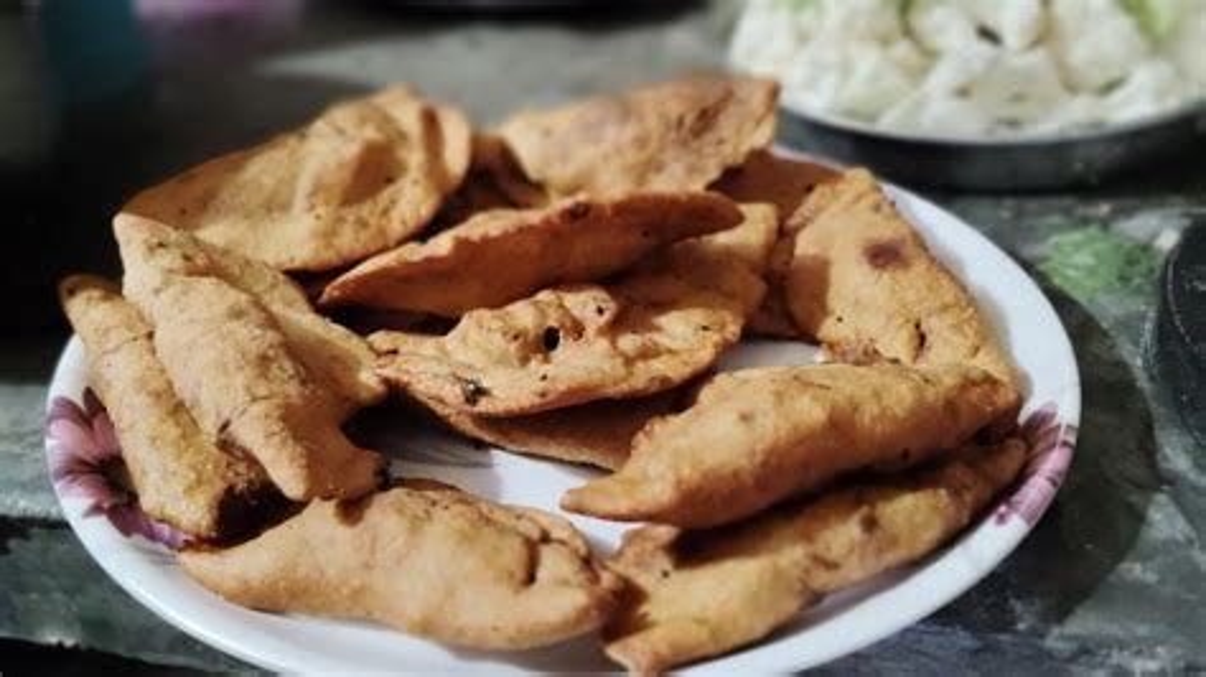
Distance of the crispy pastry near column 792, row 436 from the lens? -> Around 521 millimetres.
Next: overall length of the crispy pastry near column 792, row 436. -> About 115 millimetres, I think.
